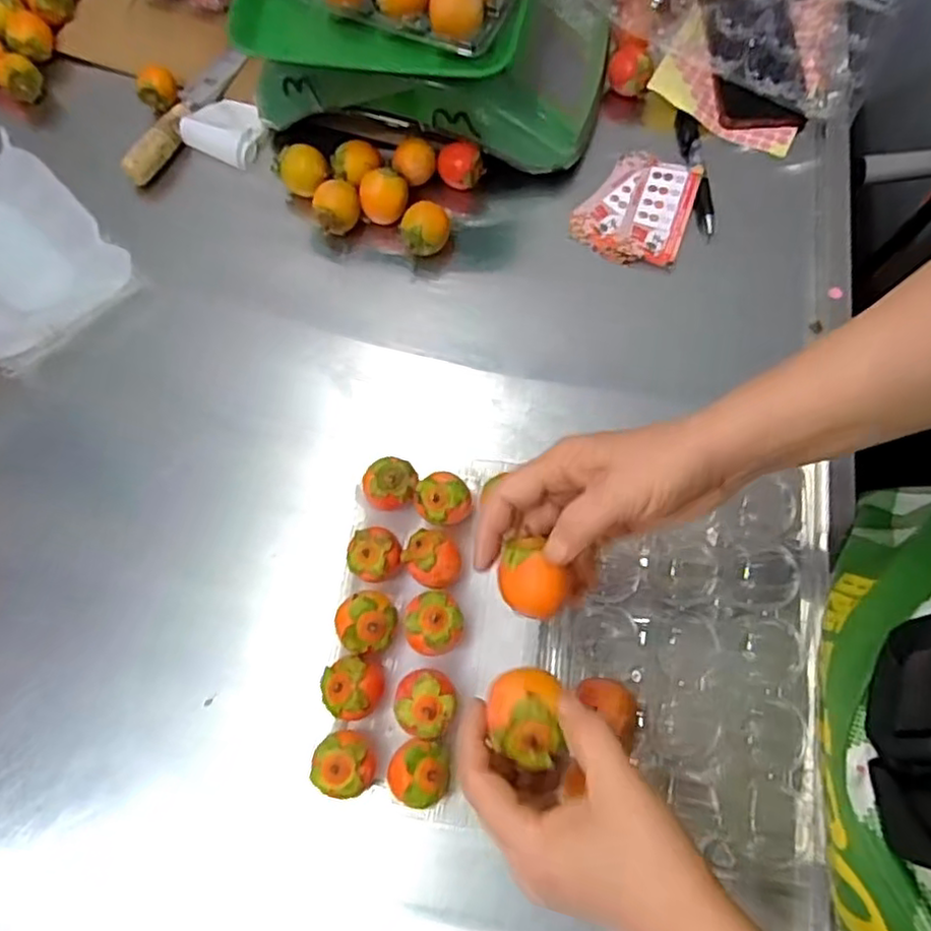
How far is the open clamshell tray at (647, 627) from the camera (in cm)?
43.8
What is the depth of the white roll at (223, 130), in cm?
61.4
